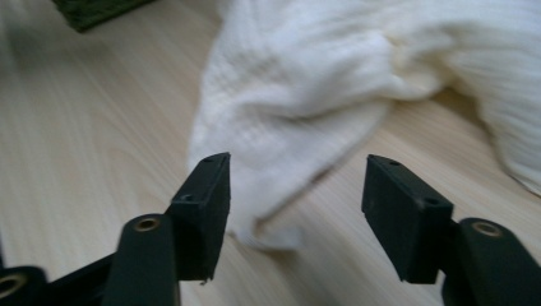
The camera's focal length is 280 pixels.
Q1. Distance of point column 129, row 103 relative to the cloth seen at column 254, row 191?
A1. Somewhere around 11.8 centimeters.

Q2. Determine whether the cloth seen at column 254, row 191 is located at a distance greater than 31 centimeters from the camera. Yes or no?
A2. no

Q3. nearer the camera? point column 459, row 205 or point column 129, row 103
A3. point column 459, row 205

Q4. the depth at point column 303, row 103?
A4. 15.5 centimeters.

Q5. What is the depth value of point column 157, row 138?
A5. That's 17.4 centimeters.

